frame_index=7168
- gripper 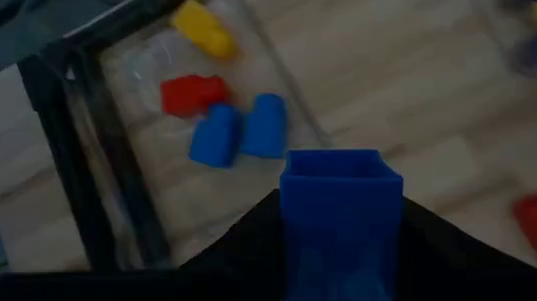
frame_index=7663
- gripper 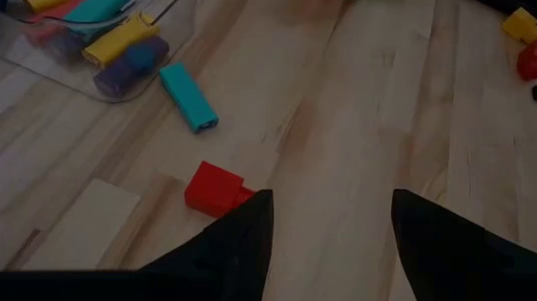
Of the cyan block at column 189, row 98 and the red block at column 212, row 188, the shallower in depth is the red block.
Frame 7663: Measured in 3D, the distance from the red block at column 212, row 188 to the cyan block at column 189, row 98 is 10cm.
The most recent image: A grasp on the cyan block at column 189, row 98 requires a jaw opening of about 3cm.
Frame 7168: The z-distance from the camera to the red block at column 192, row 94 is 30cm.
